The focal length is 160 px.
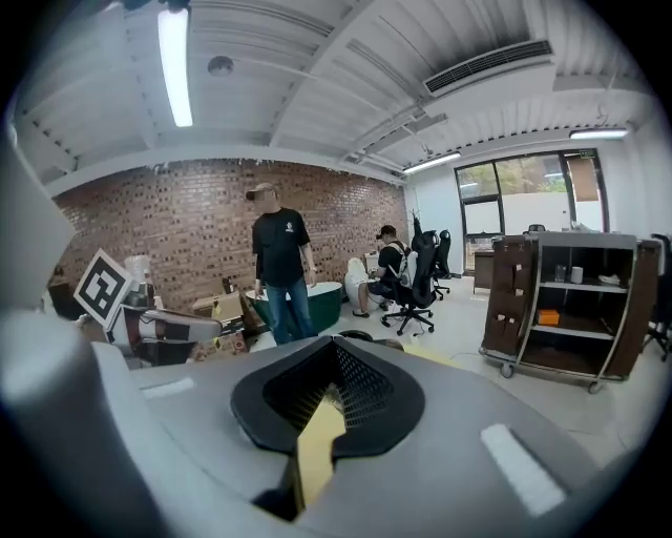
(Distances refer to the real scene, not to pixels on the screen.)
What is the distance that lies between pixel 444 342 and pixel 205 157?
3.672 metres

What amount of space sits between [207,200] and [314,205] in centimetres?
157.2

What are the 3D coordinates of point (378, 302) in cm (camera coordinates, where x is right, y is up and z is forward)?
(67.1, -56.6, 240.4)

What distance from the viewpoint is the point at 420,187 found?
3717mm

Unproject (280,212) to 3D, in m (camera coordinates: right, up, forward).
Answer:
(-0.471, 0.458, 1.289)

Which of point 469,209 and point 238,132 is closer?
point 238,132

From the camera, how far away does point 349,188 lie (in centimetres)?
290.9

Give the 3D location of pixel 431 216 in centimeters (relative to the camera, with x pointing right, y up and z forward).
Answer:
(247.6, 127.3, 367.0)

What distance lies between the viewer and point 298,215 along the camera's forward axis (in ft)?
4.498

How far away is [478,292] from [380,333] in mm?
2138

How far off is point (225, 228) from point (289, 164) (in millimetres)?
1392

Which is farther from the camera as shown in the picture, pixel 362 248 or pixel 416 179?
pixel 416 179

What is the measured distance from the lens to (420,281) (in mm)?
1548

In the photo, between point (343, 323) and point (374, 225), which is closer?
point (343, 323)

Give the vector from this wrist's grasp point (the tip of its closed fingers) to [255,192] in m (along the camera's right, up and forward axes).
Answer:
(-0.647, 0.652, 1.047)

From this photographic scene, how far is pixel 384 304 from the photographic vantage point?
240.3 centimetres

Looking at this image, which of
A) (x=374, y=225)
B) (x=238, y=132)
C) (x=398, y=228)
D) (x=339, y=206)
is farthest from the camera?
(x=398, y=228)

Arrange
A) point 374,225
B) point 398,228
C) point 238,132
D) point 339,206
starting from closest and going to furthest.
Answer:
1. point 238,132
2. point 339,206
3. point 374,225
4. point 398,228

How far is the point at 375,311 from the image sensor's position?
237.0 cm

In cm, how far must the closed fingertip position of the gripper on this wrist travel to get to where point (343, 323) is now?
218.9

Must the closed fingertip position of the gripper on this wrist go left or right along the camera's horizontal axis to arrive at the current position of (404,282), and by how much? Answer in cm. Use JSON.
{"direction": "right", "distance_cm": 78.3}

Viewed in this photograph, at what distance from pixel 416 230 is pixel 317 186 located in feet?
8.222

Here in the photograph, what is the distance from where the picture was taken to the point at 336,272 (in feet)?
9.220

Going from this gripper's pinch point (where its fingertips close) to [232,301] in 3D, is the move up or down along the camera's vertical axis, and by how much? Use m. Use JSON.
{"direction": "down", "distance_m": 0.338}

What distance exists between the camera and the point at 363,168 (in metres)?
3.064

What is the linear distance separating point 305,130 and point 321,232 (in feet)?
5.582

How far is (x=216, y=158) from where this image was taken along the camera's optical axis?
1609 mm
